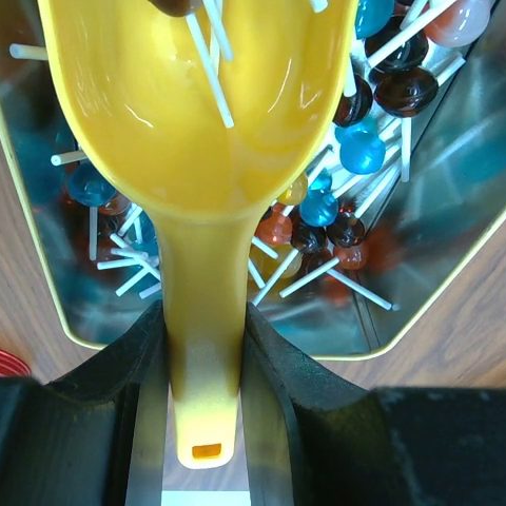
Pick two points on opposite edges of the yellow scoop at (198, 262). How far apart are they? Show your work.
Actual span: about 12.4 cm
Edges: (198, 58), (198, 467)
Apparent span = 467 - 58 = 409 px
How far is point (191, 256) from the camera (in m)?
0.101
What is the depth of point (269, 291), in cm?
17.7
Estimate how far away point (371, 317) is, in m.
0.166
